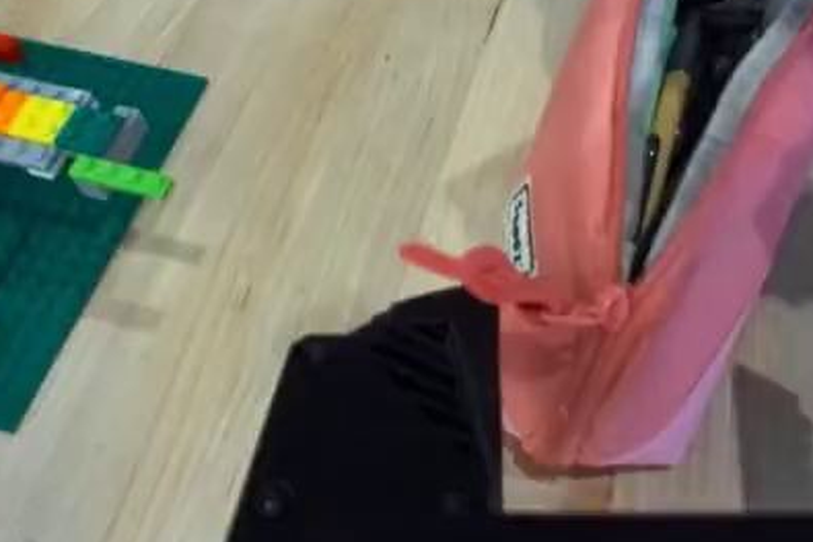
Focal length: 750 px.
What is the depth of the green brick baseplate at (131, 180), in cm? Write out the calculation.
Real size ≈ 3.1 cm
Edge pixels: (73, 166), (169, 189)
Size in pixels = √((169 − 73)² + (189 − 166)²) = 99 px
Depth = focal length × real size / size in pixels = 750 × 3.1 / 99 = 23.5 cm
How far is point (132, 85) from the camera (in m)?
0.324
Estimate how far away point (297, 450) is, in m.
0.136
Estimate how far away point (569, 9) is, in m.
0.362
